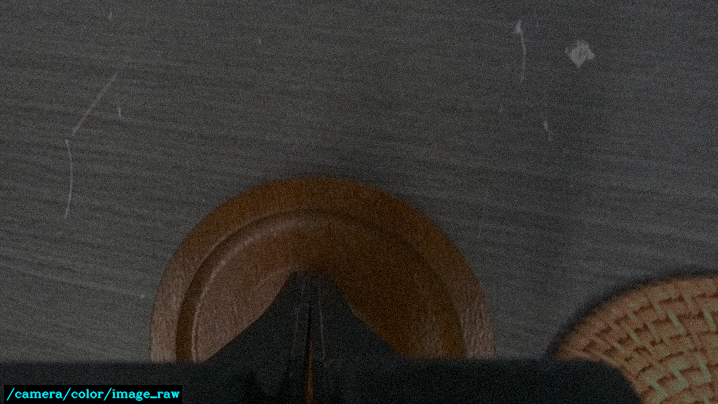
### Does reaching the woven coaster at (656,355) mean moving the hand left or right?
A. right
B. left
A. right

